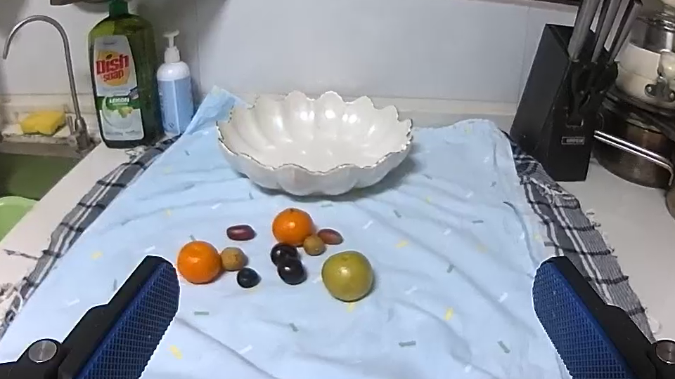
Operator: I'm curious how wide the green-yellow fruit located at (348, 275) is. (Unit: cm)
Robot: Around 4.6 cm.
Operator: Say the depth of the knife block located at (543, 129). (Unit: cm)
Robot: Around 62.9 cm.
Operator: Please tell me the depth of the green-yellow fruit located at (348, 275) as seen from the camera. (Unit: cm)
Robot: Around 37.9 cm.
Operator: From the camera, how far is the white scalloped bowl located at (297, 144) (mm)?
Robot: Around 695 mm.
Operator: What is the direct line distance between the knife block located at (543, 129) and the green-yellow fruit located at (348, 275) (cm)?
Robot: Around 41.0 cm.
